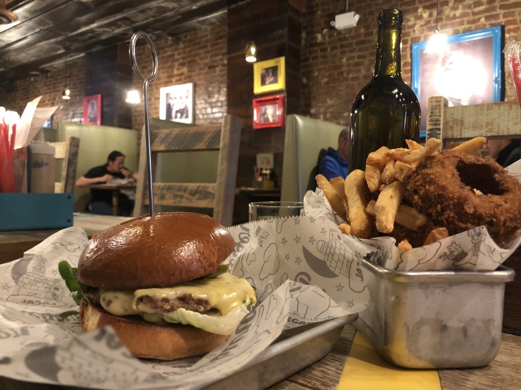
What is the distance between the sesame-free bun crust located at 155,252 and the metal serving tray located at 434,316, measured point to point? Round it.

20 centimetres

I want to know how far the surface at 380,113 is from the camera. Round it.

57 centimetres

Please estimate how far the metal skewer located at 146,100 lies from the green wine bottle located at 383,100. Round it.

25 centimetres

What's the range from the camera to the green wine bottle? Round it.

56 centimetres

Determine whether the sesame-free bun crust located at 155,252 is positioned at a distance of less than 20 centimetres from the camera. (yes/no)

No

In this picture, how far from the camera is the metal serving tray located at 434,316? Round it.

36 centimetres

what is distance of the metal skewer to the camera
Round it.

45 centimetres

